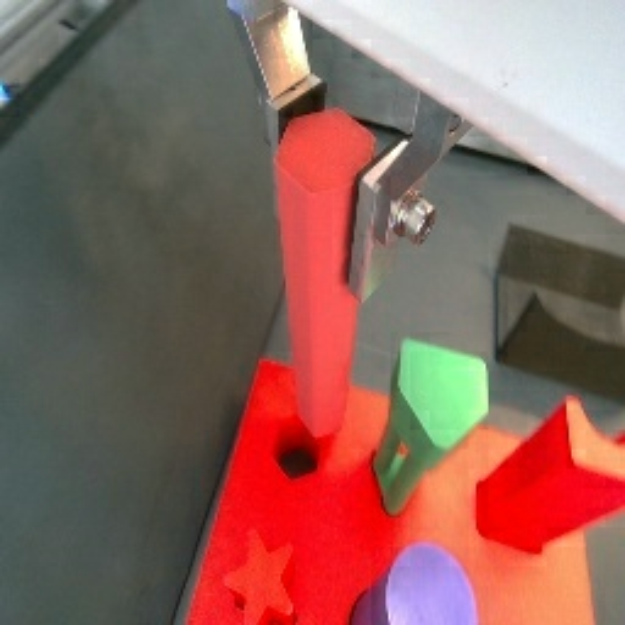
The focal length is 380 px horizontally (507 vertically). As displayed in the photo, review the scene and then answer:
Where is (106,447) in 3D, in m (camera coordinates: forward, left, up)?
(0.236, 0.124, -0.062)

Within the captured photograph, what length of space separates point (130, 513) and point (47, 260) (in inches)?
5.05

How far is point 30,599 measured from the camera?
0.653 ft

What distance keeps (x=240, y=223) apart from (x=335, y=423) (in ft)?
0.557

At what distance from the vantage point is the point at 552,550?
0.237 m

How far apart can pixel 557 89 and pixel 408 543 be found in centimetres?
22.3

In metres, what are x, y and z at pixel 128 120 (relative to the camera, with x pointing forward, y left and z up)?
(0.278, 0.130, 0.107)

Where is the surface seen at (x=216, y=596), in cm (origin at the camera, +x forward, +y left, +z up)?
(22.1, 5.2, -12.3)

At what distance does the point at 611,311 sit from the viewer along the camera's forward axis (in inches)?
14.69

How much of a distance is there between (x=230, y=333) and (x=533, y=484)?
226 millimetres

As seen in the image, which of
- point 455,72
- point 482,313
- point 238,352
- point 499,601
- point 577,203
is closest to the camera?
point 455,72

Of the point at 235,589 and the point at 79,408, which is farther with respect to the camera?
the point at 79,408

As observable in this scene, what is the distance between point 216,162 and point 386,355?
200 mm

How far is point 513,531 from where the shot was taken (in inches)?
8.75

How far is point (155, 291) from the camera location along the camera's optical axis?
0.905 feet

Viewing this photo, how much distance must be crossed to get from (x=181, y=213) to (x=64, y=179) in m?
0.082

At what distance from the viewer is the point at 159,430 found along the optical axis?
0.264 m

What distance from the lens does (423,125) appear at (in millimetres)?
99

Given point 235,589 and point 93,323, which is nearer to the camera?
point 235,589

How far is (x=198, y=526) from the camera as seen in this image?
0.276 metres

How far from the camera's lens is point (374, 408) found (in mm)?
276

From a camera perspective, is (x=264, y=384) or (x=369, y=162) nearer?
(x=369, y=162)

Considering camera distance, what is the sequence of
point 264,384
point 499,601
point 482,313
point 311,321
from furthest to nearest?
point 482,313
point 264,384
point 499,601
point 311,321
